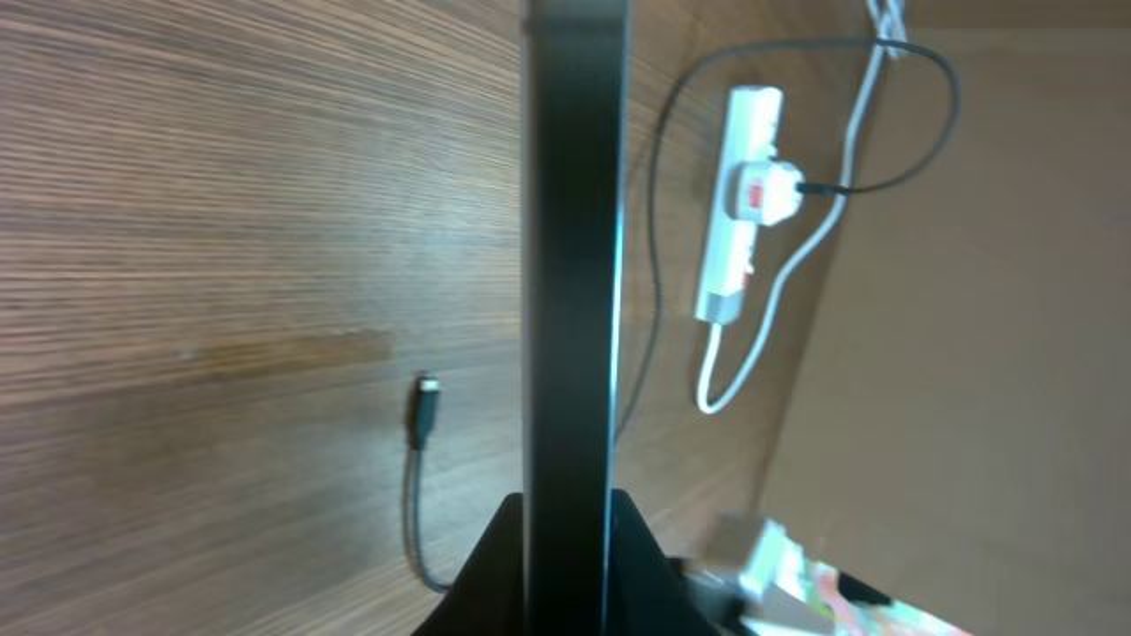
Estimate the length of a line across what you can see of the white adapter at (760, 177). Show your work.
Actual span ≈ 20.2 cm
Edge pixels: (737, 315), (775, 88)
Span in the image = √((775 - 737)² + (315 - 88)²) = 230 px
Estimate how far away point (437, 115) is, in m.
0.258
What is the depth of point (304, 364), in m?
0.244
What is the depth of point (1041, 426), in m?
0.716
